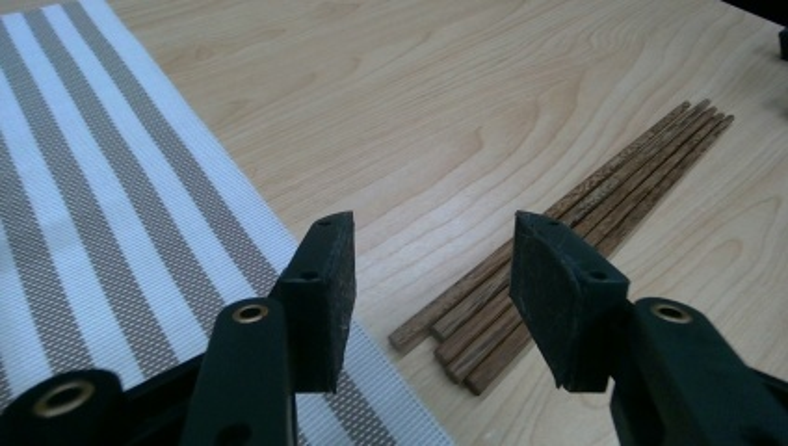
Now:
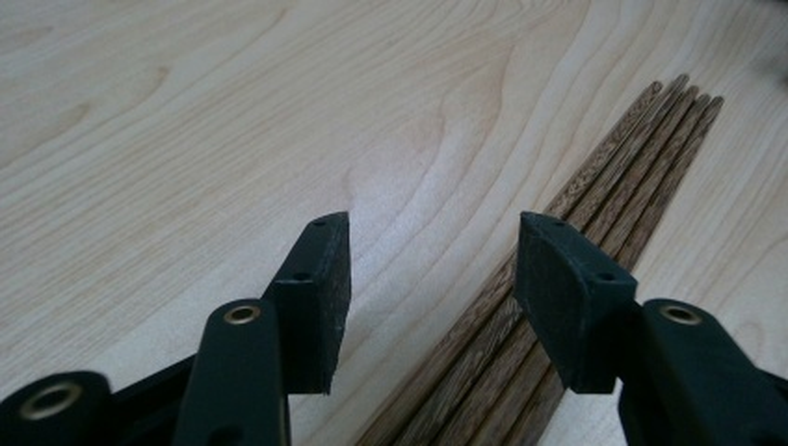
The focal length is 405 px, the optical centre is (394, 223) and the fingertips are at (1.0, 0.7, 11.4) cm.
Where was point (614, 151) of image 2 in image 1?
[646, 143]
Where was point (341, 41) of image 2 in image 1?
[468, 55]
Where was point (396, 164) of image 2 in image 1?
[497, 144]
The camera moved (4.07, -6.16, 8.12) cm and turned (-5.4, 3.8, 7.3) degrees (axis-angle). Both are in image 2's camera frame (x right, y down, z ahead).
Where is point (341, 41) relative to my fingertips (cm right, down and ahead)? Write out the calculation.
Match in image 1: (468, 55)
Lens distortion: small
Corrected for the turn = (468, 55) rotated by (5.4, -3.8, -7.3) degrees = (418, 3)
Parallax in x = 418 - 341 = 77 px
Pixels from centre = 418 - 394 = 24 px
Depth = (focal length · move right - pixels from centre · move ahead) / parallax = (405 · 4.07 - 24 · 8.12) / 77 = (1648.35 - 194.88) / 77 = 1453.47 / 77 = 18.9 cm
Right of the camera = (x - centre x) · depth / focal length = (341 - 394) · 18.9 / 405 = -2.5 cm
Down from the camera = (y - centre y) · depth / focal length = (41 - 223) · 18.9 / 405 = -8.5 cm
From the fingertips = (right, down, depth) - fingertips = (-2.5, -8.5, 18.9) - (1.0, 0.7, 11.4) = (-3.5, -9.2, 7.5) cm
If I closed now, would that point be between the fingertips? no
